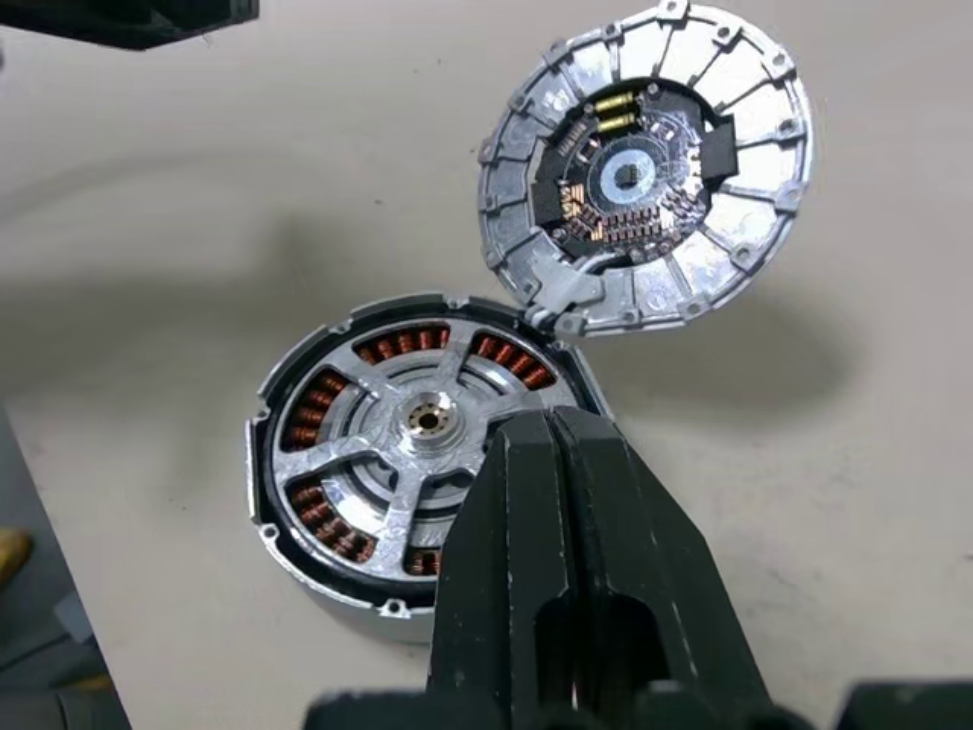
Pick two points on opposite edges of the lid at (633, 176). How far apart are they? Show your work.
Real size ~ 9.0 cm
Edge pixels: (483, 236), (810, 108)
Apparent size = sqrt((810 - 483)**2 + (236 - 108)**2) = 351 px
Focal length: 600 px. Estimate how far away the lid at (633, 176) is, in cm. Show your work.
Depth = focal length * real size / apparent size = 600 * 9.0 / 351 = 15.4 cm
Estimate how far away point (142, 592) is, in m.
0.167
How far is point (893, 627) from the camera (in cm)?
15.4
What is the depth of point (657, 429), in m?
0.191
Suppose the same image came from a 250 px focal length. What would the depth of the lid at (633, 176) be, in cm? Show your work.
Depth = focal length * real size / apparent size = 250 * 9.0 / 351 = 6.4 cm
